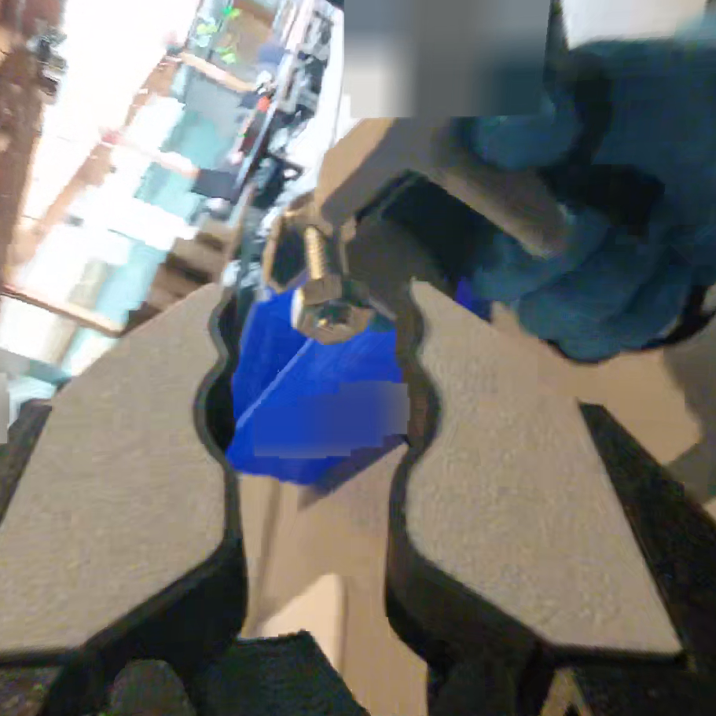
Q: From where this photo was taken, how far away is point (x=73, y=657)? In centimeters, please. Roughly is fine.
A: 6cm
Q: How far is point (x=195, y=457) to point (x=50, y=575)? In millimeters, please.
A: 22mm
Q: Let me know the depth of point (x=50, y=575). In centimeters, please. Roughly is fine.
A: 7cm
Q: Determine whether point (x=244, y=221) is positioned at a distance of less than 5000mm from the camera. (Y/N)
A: Y
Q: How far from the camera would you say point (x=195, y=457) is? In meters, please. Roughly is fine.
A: 0.08m
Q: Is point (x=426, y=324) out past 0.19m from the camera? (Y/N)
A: N
